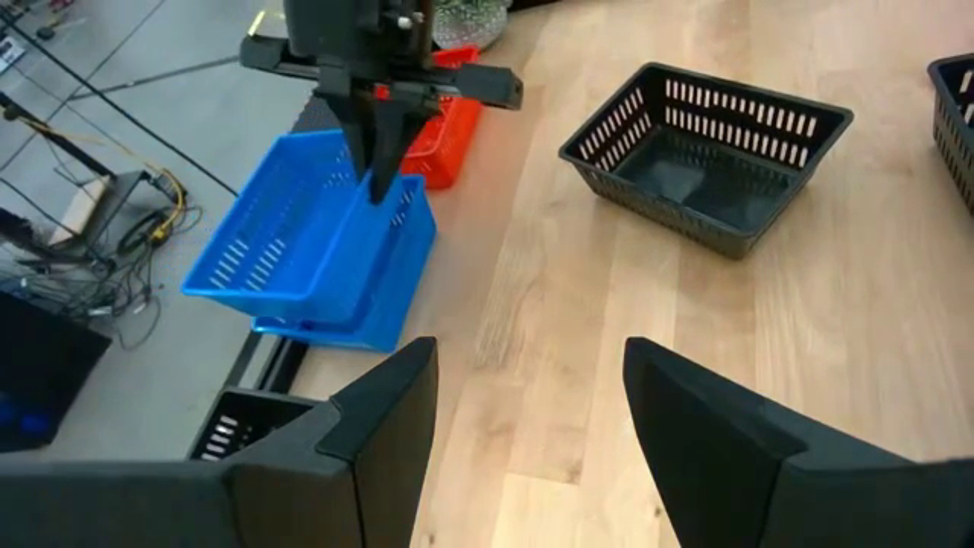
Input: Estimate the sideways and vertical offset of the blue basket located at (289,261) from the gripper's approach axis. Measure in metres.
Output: It's 0.182 m to the left and 0.073 m down in the gripper's frame.
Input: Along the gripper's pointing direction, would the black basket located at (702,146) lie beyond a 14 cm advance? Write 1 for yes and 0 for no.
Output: 1
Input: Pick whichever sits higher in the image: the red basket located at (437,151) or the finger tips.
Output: In the image, the red basket located at (437,151) appears higher than the finger tips.
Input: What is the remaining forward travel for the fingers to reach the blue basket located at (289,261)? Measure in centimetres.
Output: That'd be 30.1 cm.
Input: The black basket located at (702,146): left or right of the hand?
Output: The answer is right.
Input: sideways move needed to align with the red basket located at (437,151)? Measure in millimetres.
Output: Something like 59 mm to the left.
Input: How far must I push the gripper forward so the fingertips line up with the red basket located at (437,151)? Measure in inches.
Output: About 13.9 in.
